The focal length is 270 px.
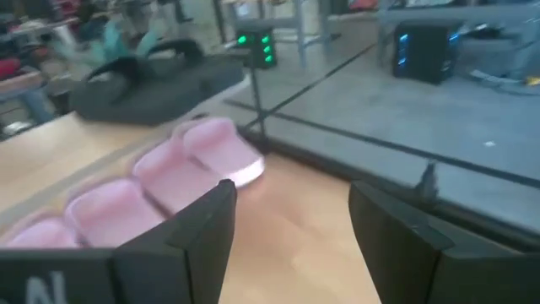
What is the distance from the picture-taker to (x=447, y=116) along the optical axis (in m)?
2.015

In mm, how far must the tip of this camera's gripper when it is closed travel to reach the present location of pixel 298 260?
229

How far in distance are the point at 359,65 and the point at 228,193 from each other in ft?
11.079

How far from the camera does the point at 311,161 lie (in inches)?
17.10

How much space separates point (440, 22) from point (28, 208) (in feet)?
9.341

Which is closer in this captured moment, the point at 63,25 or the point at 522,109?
the point at 522,109

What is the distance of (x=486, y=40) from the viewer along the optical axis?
2.301 meters

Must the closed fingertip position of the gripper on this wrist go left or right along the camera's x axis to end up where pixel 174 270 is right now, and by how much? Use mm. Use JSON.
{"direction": "left", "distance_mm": 29}

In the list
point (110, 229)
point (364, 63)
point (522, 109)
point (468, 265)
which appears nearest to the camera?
point (468, 265)

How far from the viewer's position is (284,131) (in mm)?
2259

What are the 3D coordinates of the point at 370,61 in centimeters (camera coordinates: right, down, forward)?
(120.6, -105.4, 316.6)

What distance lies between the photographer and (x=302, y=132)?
219.6 centimetres

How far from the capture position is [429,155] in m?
1.701

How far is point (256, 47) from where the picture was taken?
137.95 inches

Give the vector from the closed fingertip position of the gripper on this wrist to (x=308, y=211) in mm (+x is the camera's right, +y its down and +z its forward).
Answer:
(45, 62, 259)

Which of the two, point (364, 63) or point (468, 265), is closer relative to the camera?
point (468, 265)

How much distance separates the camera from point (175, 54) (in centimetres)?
43.2

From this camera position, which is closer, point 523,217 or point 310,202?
point 310,202

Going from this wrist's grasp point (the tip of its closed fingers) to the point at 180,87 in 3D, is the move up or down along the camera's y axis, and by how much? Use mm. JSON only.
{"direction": "up", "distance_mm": 97}

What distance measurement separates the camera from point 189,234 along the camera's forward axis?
0.065 m

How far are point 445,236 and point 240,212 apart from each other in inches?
13.35

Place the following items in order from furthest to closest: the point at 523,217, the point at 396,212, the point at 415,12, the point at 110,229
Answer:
the point at 415,12 > the point at 523,217 > the point at 110,229 > the point at 396,212

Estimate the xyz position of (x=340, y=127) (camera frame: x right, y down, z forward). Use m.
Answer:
(0.569, -0.186, 2.125)

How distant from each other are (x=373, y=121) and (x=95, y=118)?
81.22 inches

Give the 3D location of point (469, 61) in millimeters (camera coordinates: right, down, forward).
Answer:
(1832, -820, 2448)

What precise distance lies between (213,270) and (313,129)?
2159mm

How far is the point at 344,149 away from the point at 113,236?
5.670 ft
